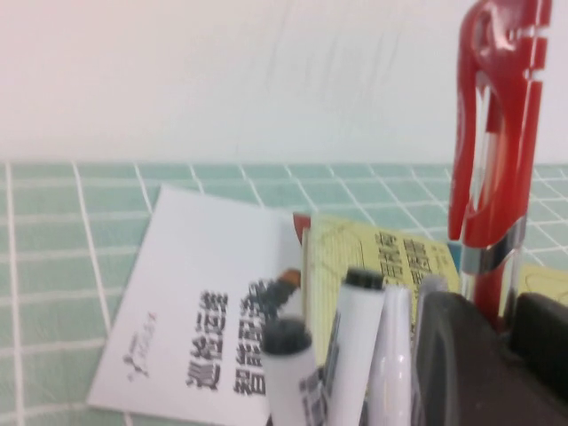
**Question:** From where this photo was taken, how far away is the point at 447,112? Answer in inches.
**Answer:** 21.5

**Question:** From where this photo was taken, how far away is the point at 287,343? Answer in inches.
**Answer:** 5.9

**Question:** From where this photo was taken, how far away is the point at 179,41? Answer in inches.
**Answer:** 15.8

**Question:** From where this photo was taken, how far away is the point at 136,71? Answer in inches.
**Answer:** 15.9

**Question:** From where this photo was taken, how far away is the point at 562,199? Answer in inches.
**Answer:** 23.3

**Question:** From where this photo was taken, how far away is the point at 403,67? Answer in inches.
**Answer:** 19.3

